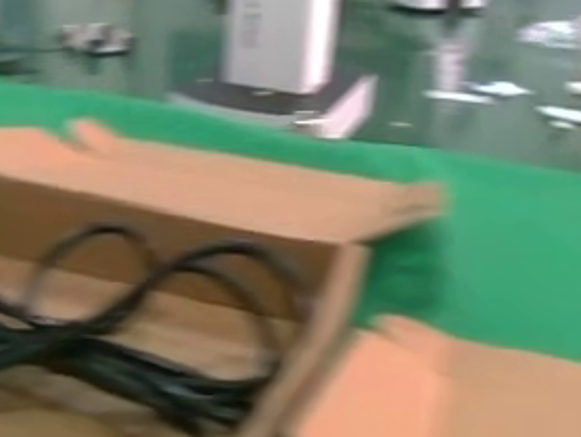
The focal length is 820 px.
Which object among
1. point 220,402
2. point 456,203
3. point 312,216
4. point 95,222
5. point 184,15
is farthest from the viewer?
point 184,15

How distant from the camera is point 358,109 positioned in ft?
9.248

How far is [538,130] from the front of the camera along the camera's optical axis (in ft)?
10.901

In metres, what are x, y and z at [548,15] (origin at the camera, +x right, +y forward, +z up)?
(1.664, 5.412, 1.319)

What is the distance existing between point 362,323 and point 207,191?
0.157m

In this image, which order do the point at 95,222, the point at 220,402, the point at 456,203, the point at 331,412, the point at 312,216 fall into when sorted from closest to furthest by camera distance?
the point at 331,412 < the point at 220,402 < the point at 95,222 < the point at 312,216 < the point at 456,203

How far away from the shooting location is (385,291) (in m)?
0.498

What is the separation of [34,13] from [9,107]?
428.8 cm

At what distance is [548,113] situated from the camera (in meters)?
3.532

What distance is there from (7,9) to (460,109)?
285.5 centimetres

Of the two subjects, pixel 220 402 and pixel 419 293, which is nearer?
pixel 220 402

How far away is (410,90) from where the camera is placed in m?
3.695

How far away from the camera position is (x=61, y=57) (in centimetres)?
393.2

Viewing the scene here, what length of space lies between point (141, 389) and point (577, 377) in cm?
21.9

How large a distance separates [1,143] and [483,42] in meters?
4.373

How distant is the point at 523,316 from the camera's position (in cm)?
48.4

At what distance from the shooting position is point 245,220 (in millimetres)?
474

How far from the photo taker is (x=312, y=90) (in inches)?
103.50

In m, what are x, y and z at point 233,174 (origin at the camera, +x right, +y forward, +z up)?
(-0.046, 0.644, 0.035)

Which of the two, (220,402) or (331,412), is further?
(220,402)

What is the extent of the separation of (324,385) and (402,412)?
43 mm

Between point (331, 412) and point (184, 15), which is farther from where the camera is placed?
point (184, 15)

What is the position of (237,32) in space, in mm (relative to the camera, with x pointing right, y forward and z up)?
(-167, 2521, 578)
